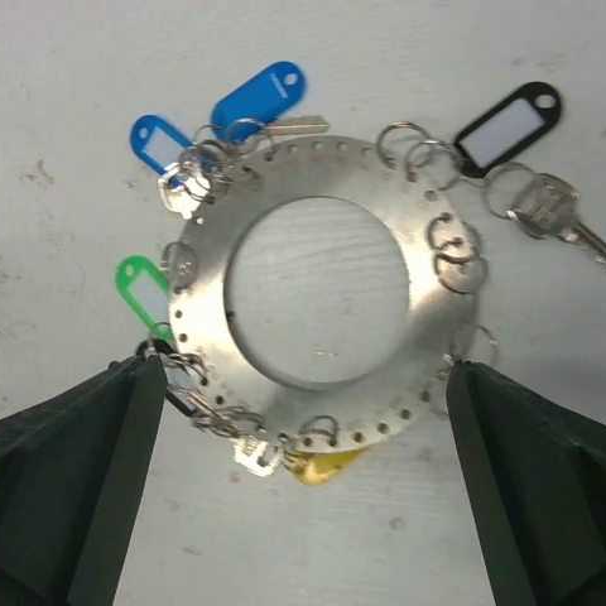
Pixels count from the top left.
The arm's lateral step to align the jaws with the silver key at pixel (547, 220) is 97 mm right.
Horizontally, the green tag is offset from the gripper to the left.
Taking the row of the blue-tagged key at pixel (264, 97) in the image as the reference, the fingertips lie below it.
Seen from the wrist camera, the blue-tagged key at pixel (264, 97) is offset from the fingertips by 19 mm left.
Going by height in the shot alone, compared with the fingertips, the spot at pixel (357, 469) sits lower.
